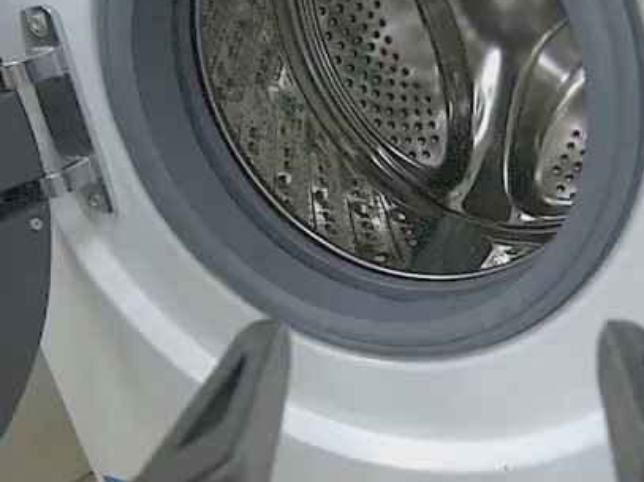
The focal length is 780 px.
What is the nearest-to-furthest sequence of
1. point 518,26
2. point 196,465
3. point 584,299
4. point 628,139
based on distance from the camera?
point 196,465 → point 628,139 → point 584,299 → point 518,26

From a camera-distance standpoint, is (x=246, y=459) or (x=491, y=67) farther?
(x=491, y=67)

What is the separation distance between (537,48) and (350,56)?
0.20 metres

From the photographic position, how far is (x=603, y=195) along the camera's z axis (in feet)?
1.27

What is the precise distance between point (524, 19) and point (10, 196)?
1.579 feet

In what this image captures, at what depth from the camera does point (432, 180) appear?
85.2 cm

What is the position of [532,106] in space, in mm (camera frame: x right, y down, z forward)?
(209, -134, 769)

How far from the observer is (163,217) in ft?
1.83

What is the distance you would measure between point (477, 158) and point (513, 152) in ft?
0.14

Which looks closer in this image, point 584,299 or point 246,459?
point 246,459

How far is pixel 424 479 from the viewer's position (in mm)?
526

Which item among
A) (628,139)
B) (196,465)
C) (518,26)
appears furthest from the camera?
(518,26)

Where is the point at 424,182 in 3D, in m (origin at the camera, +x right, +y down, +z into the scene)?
(0.113, -0.063, 0.854)

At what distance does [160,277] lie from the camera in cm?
58.7

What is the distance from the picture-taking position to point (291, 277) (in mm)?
549

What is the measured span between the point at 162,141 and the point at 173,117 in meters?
0.02

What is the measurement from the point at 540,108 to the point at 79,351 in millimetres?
477

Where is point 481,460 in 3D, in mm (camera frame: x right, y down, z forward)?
(105, 145, 498)

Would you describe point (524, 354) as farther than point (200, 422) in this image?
Yes

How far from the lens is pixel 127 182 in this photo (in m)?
0.56

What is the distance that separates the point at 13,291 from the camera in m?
0.53

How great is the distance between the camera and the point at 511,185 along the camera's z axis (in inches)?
32.31

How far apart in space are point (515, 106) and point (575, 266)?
0.40 metres
